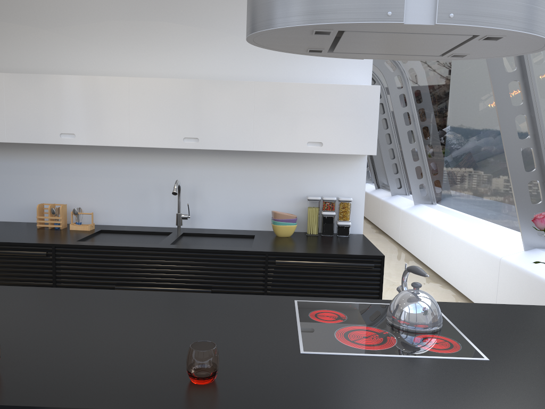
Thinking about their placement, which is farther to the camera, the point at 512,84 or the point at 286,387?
the point at 512,84

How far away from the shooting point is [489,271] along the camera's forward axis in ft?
14.7

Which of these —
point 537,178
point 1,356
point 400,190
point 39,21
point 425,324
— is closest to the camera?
point 1,356

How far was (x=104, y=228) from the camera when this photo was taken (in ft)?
12.5

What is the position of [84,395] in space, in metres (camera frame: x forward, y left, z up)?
(1.29, 0.51, -0.52)

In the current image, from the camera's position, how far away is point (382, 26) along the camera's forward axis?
150cm

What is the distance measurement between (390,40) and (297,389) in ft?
3.99

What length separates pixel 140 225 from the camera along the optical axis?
3985 millimetres

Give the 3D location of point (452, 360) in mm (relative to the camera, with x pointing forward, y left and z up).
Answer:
(1584, -605, -524)

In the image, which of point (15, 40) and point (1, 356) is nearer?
point (1, 356)

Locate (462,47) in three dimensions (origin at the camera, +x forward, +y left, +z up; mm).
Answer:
(1748, -705, 583)

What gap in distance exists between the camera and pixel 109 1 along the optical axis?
12.4 feet

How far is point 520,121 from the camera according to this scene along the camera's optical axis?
4385 millimetres

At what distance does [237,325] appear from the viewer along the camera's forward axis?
6.03 feet

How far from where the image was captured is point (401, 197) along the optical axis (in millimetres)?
8841

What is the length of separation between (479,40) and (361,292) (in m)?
1.96

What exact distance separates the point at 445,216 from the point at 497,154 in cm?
155

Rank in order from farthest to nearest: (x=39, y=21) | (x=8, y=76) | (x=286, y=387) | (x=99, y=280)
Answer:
(x=39, y=21) > (x=8, y=76) > (x=99, y=280) > (x=286, y=387)

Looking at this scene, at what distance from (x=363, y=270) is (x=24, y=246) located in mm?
2297

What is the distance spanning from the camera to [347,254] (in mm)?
3172

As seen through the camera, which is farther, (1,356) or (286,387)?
(1,356)

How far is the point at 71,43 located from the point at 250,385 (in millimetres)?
3429

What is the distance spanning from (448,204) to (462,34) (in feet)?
19.0
